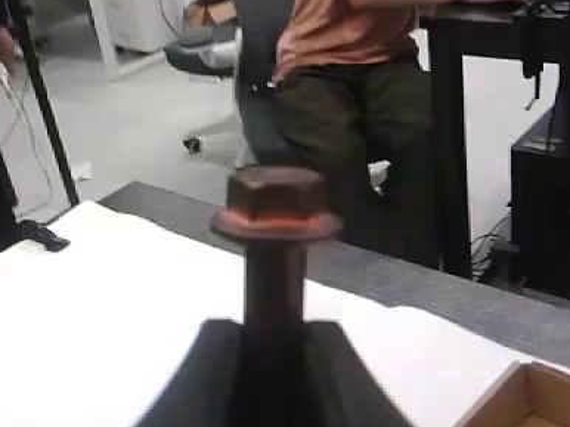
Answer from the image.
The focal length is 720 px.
closer to camera (point <448, 246> vs the bolt seen at <275, 219>) ... The bolt seen at <275, 219>
spatial distance the bolt seen at <275, 219> to point <96, 113> ... 10.2 ft
point <561, 367> distance from lens ... 1.8 ft
camera-to-point <107, 138> distance ... 9.3 ft
nearest to cam (point <61, 71>|point <96, 113>) ... Point <96, 113>
point <287, 319> camera depth ... 0.4 ft
